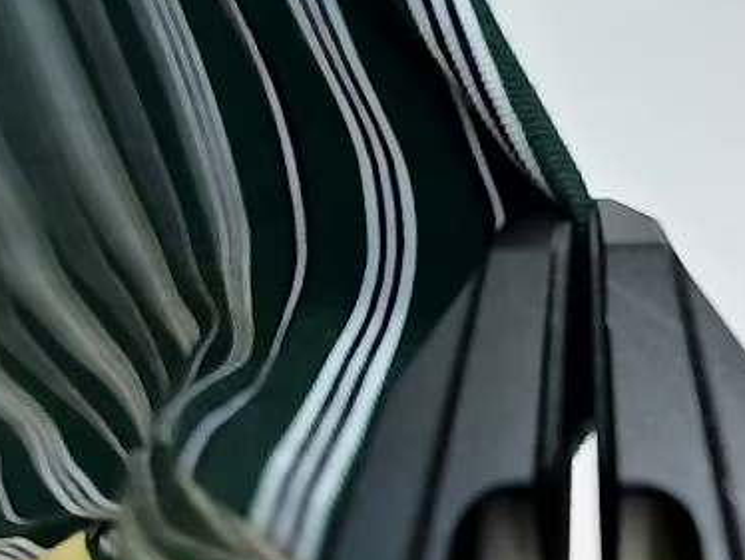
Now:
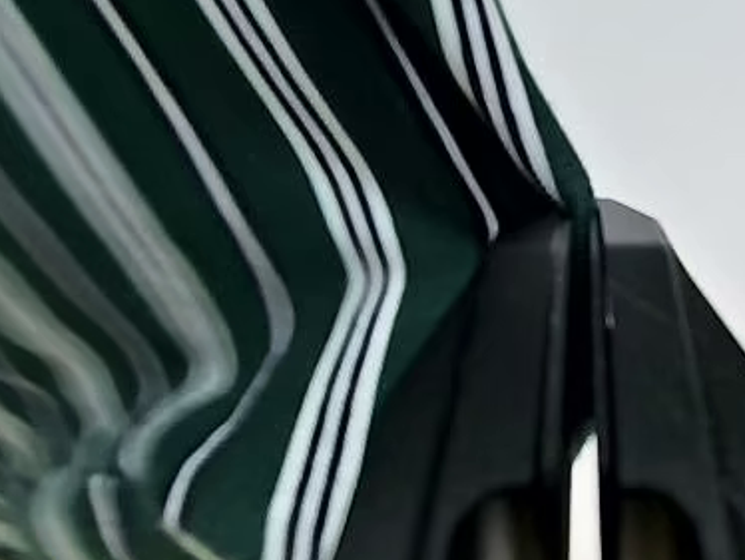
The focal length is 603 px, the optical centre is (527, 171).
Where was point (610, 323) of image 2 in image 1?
on the gripper
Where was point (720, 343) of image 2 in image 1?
on the gripper
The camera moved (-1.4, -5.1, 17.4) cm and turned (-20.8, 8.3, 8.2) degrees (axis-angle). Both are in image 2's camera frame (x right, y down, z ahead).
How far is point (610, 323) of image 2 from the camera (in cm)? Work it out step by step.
Same point in image 1: it moves with the camera, so can't triangulate
Depth by eye: about 6.4 cm
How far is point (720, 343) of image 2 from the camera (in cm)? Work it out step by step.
Same point in image 1: it moves with the camera, so can't triangulate
Depth by eye: about 6.3 cm
